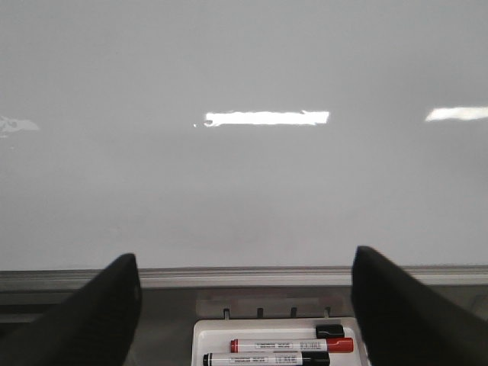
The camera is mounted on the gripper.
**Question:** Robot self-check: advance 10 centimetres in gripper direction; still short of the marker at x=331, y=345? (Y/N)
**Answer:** Y

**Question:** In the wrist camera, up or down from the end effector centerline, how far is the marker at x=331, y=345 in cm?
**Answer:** down by 26.5 centimetres

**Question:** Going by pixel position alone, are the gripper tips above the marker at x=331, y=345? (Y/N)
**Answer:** Y

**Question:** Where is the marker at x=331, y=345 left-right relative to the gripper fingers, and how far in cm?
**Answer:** right by 10.0 centimetres

